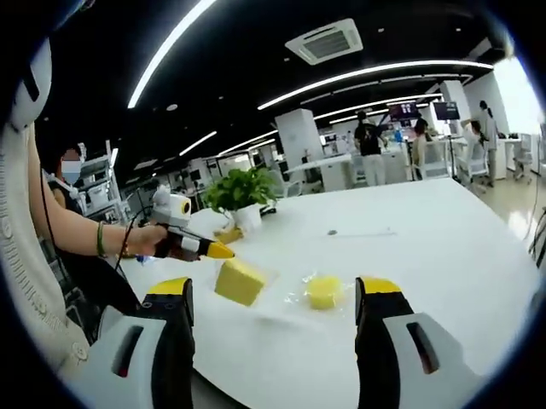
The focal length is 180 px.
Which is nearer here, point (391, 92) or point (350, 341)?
point (350, 341)

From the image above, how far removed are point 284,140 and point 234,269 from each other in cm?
582.6

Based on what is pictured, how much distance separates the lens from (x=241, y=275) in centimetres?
30.5

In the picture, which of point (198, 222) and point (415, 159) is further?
point (415, 159)

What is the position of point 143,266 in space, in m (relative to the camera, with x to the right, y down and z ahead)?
(-0.731, 0.364, 0.767)

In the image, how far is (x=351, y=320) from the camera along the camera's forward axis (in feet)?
0.864

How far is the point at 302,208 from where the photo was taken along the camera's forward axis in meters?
1.036

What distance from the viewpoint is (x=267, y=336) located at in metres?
0.284

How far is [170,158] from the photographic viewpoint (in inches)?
215.86

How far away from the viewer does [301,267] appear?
1.624 ft

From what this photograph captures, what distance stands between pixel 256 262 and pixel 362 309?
557 mm

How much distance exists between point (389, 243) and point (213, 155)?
595.6 centimetres

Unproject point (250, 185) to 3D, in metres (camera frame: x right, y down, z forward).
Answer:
(-0.115, -0.078, 0.865)

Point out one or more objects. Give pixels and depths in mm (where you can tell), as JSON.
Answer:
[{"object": "potted plant", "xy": [236, 189], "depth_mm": 808}, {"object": "square yellow silicone block", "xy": [240, 282], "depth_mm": 302}, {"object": "bench", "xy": [444, 247]}, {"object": "round block", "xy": [324, 290], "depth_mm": 328}]

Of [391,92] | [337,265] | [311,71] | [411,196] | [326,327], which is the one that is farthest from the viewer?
[391,92]

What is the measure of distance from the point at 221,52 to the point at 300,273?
2.817 metres

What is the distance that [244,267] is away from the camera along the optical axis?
0.319 meters

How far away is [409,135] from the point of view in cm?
247.5
